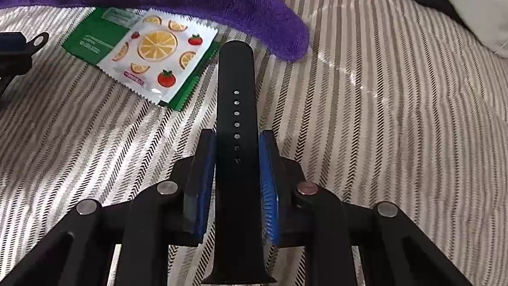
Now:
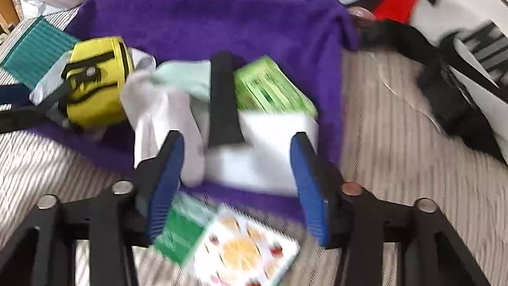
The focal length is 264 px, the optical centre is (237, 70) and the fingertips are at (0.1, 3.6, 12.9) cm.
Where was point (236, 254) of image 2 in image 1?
[152, 44]
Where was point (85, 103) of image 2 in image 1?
out of view
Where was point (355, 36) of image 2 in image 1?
out of view
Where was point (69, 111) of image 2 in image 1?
out of view
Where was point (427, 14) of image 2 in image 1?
out of view
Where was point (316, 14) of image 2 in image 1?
out of view
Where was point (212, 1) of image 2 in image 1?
out of view
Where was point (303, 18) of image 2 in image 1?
out of view
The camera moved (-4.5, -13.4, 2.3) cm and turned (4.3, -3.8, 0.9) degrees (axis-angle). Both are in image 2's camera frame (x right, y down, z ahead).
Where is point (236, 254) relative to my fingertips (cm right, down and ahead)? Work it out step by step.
Same point in image 1: (152, 44)
Lens distortion: too large to triangulate
Estimated depth ≈ 15.6 cm
Right of the camera ≈ -0.1 cm
Down from the camera ≈ 13.1 cm
From the fingertips = (right, down, depth) - fingertips = (-0.1, 13.1, 15.6) - (0.1, 3.6, 12.9) = (-0.2, 9.5, 2.7) cm
Is that point where the fingertips would close? no
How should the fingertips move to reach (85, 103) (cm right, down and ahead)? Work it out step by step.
Same point in image 1: out of view, so can't triangulate
Estimated depth ≈ 21.0 cm
Right of the camera ≈ -13.8 cm
Down from the camera ≈ 3.0 cm
From the fingertips = (right, down, depth) - fingertips = (-13.8, 3.0, 21.0) - (0.1, 3.6, 12.9) = (-13.9, -0.6, 8.1) cm
Is that point where the fingertips would close? no
